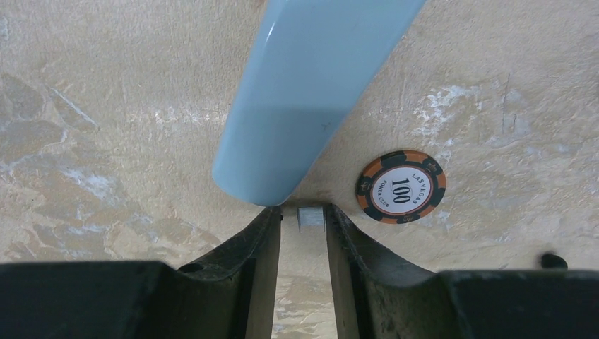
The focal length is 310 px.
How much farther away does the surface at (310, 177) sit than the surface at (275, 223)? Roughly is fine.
It's 2 cm farther away.
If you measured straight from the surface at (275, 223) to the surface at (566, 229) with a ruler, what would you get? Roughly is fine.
Looks like 15 cm.
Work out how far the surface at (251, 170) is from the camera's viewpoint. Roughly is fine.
The depth is 9 cm.
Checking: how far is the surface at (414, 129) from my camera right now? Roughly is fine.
About 13 cm.
